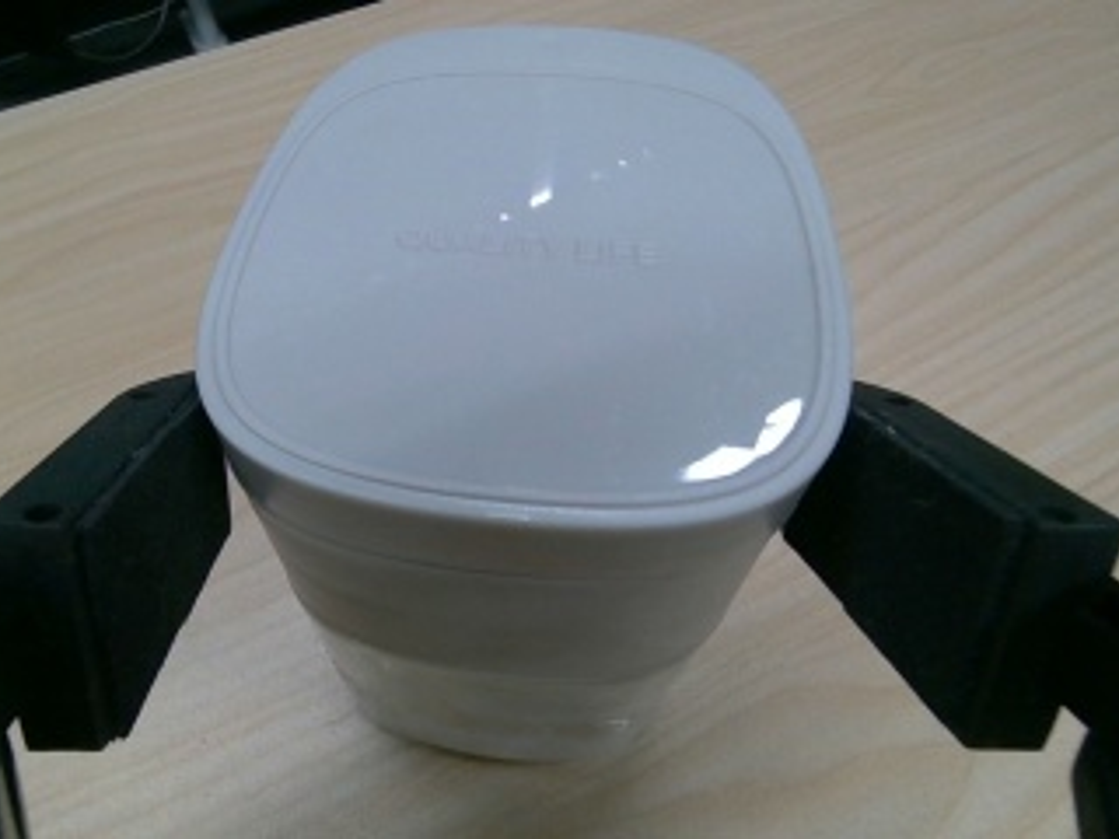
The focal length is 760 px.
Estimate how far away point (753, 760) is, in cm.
16.4
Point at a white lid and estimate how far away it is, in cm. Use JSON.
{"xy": [526, 309], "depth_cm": 8.5}
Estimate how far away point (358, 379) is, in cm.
8.2
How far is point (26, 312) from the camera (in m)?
0.249
